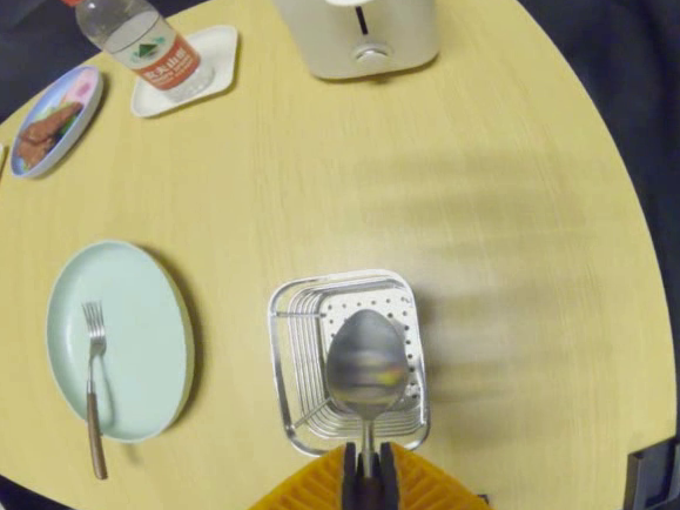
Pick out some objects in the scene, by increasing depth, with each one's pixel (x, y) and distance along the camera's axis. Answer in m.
- silver metal basket: [305, 315]; 0.288 m
- light green plate: [143, 378]; 0.292 m
- white square plate: [217, 46]; 0.331 m

